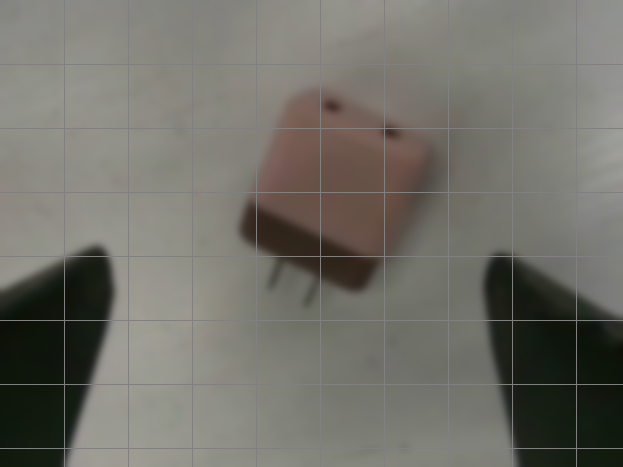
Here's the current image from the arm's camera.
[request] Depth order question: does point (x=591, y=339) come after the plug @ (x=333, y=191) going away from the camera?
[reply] No
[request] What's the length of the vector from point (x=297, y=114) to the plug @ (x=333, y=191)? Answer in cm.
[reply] Approximately 2.3 cm
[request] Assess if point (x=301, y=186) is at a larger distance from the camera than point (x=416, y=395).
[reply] No
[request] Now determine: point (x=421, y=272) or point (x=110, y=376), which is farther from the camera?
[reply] Point (x=110, y=376)
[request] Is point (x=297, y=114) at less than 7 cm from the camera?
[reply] No
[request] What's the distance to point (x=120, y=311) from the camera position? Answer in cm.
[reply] Approximately 24.9 cm
